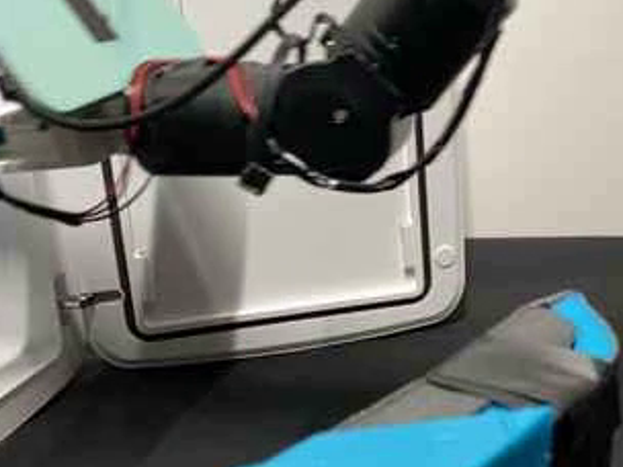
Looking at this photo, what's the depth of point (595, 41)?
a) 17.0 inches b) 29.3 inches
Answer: b)
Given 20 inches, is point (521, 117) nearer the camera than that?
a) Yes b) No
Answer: b)
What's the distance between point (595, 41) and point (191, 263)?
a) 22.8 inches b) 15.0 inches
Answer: b)
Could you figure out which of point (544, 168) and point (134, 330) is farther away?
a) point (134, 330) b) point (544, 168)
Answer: b)
